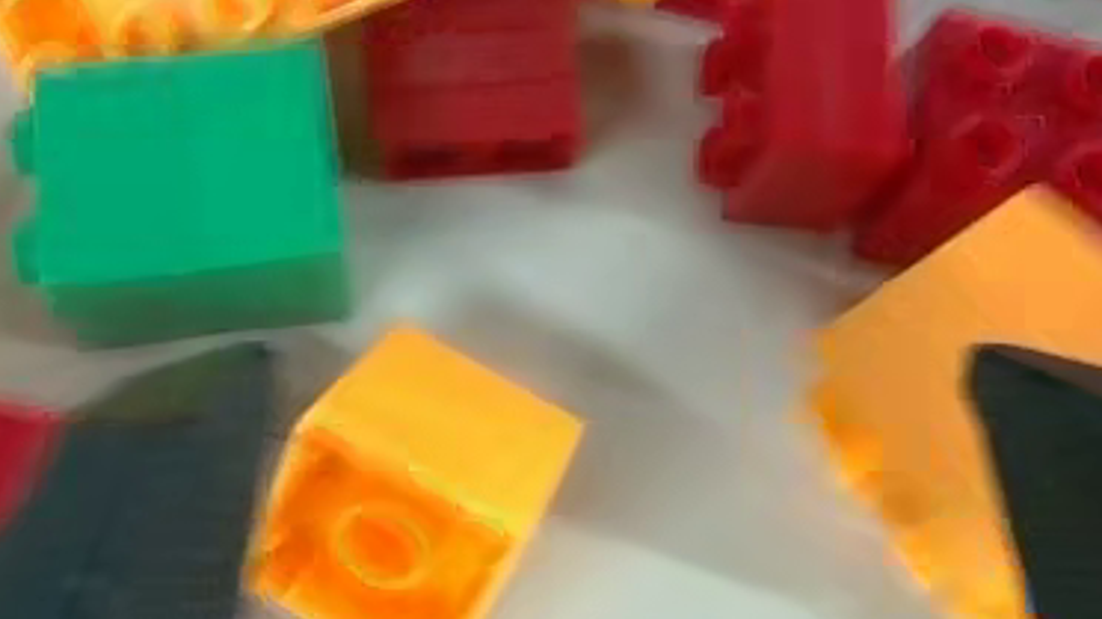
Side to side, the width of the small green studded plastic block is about 3.7 cm.
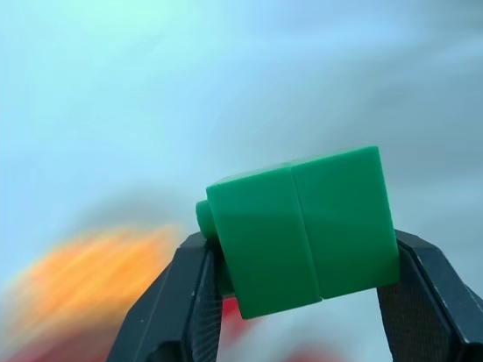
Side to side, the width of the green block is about 3.9 cm.
